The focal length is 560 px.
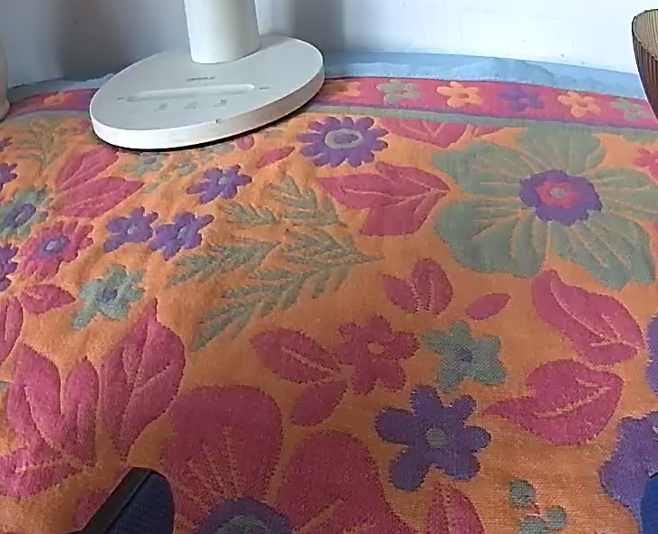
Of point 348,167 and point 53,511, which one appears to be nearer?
point 53,511

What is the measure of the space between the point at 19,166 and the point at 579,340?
0.32 metres

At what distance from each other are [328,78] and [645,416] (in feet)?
0.95

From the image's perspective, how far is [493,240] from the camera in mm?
220

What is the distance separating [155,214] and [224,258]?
0.174 feet

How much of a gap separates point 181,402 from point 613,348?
14.4 centimetres

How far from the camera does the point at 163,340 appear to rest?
0.19 metres

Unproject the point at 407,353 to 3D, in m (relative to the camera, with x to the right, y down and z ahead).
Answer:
(0.025, 0.028, 0.178)

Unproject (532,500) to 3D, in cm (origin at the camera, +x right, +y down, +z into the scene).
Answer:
(5.4, 6.3, 13.3)

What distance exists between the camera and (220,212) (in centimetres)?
24.9

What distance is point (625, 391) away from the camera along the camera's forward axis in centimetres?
15.6

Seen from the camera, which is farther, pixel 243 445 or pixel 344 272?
pixel 344 272

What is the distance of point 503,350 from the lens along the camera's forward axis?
0.575ft

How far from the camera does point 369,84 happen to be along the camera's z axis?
34.5 cm

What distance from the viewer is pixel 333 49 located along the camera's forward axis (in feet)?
1.44

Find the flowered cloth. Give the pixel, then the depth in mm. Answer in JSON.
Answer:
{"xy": [397, 358], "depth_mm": 177}

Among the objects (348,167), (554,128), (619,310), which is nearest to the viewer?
(619,310)

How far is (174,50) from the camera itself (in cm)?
39.6
